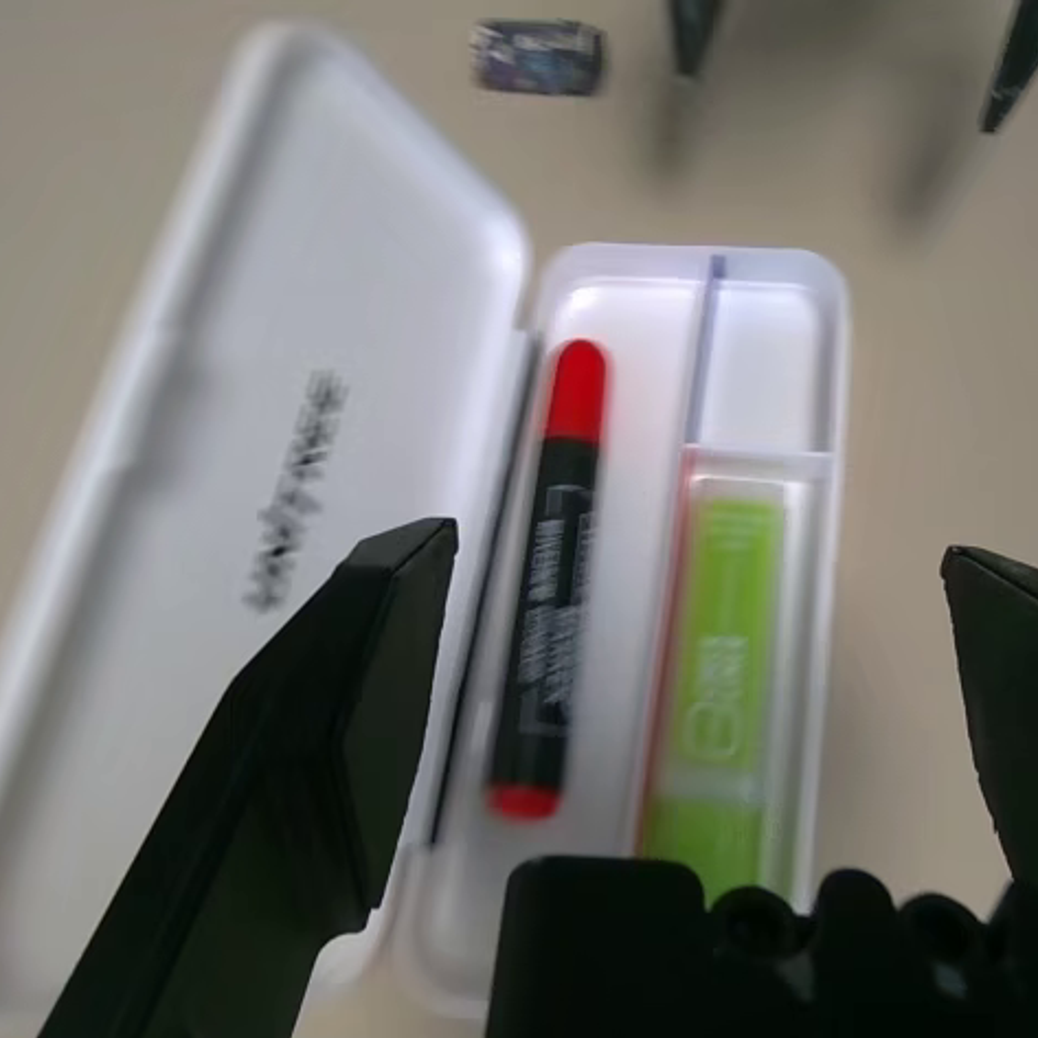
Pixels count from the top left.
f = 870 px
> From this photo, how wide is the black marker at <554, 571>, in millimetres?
Close to 15 mm.
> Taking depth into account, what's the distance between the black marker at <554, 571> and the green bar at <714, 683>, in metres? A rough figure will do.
Roughly 0.05 m.
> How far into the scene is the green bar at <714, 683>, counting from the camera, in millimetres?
About 202 mm.
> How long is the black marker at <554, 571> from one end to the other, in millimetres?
It measures roughly 124 mm.
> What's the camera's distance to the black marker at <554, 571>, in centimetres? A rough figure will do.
The depth is 21 cm.
